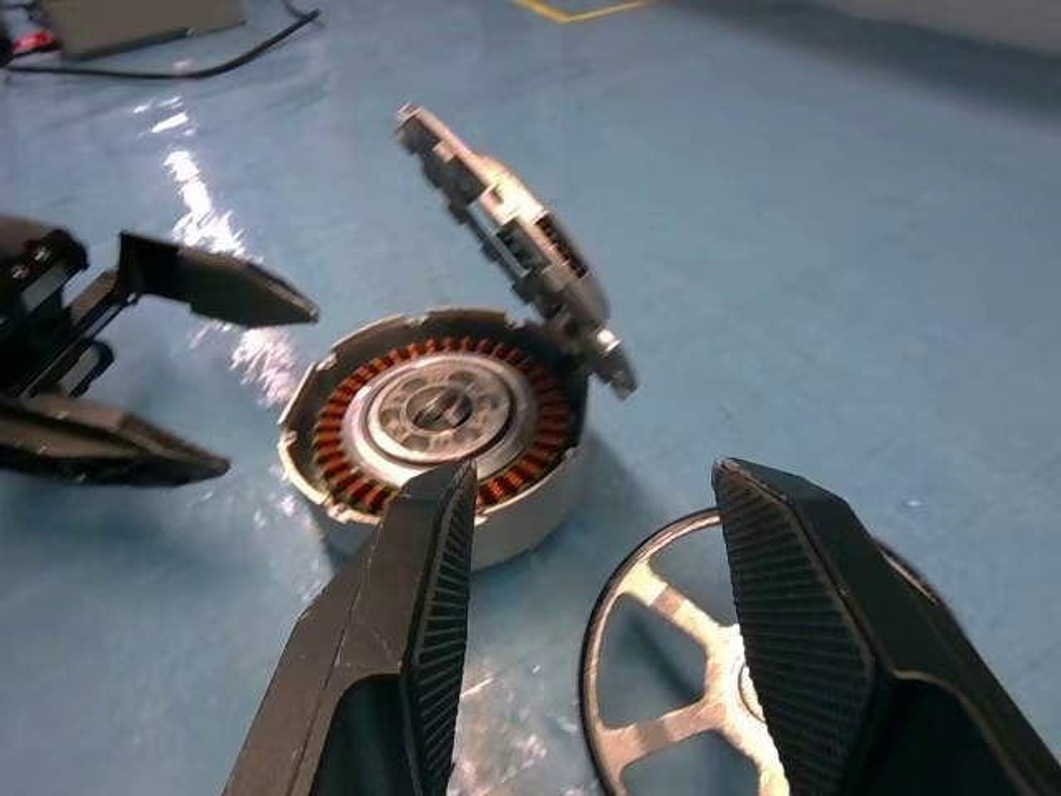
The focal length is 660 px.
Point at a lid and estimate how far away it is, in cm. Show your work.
Position in the image: (524, 239)
Endpoints: (414, 106), (635, 377)
Apparent size = √((635 − 414)² + (377 − 106)²) = 350 px
Physical size ≈ 9.1 cm
Distance = focal length × physical size / apparent size = 660 × 9.1 / 350 = 17.2 cm
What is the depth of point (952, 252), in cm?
30.7
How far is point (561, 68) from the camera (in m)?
0.503
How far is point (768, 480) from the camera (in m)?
0.092
